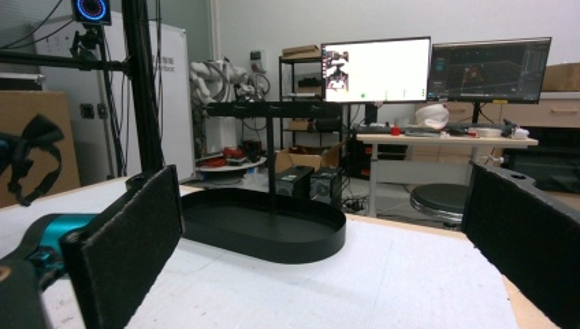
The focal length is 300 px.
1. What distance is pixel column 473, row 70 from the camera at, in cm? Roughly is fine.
160 centimetres
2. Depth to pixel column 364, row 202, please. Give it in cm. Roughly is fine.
226 centimetres
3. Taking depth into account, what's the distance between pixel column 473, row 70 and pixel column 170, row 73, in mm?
2020 millimetres
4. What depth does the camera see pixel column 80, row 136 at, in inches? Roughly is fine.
80 inches
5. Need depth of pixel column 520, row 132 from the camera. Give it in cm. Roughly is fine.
132 centimetres
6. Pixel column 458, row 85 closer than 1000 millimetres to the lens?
no
